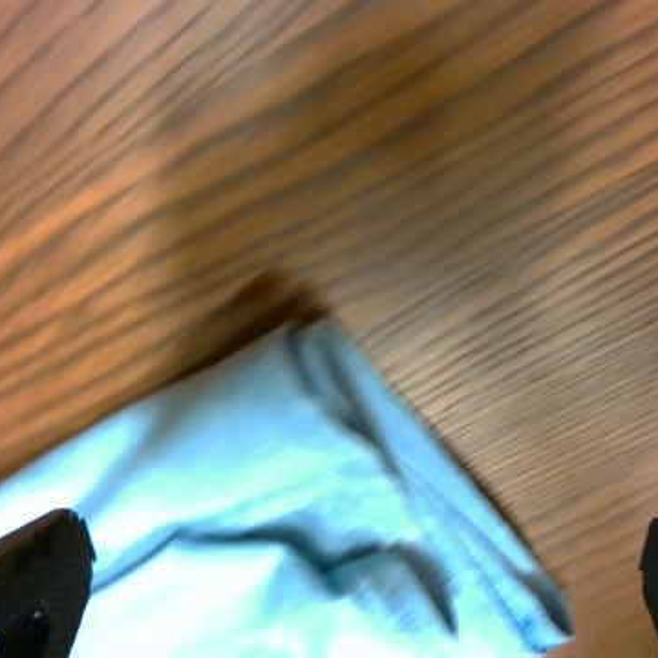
Robot, how far forward along the approach axis is the fabric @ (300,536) from your fingertips (inches)? Format: JSON
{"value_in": 3.1}
Check whether the end effector's approach axis comes within 1.5 in of the fabric. Format: JSON
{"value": false}
